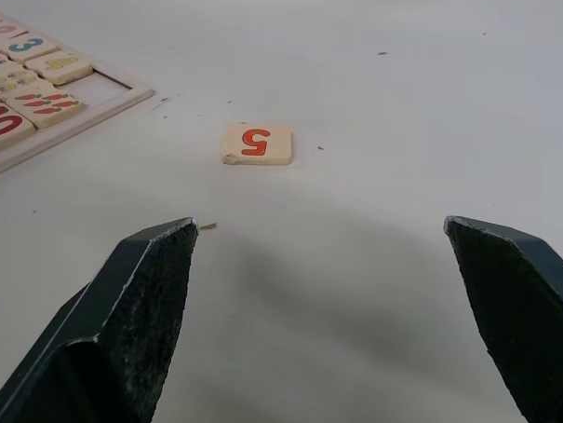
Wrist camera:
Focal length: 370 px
### Camera-to-point (283, 184) range in inches? Digits only.
6.6

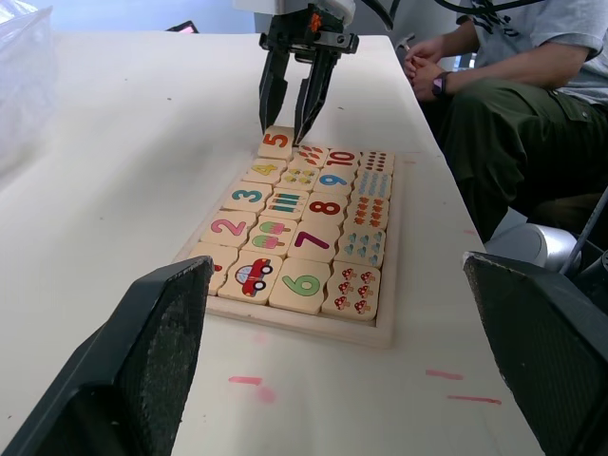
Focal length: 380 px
### Camera-to-point (436, 438) range in inches? Digits only.
5.9

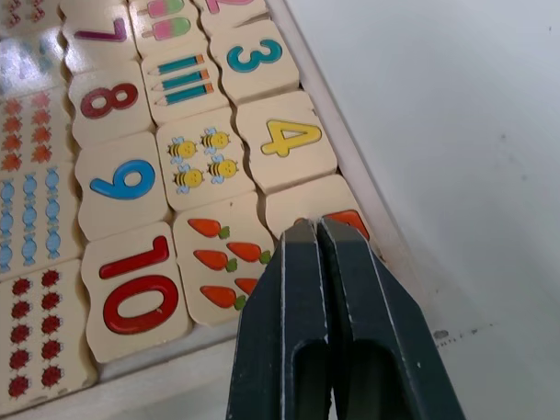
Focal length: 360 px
### Camera-to-point (412, 257) range in inches? Digits only.
4.2

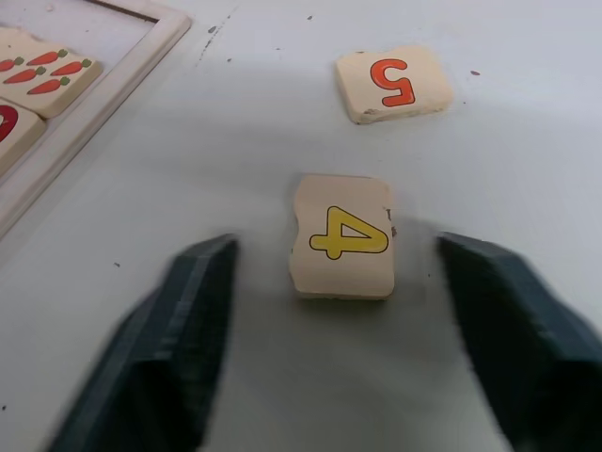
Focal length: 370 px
### Camera-to-point (179, 320) range in inches? Digits only.
2.5

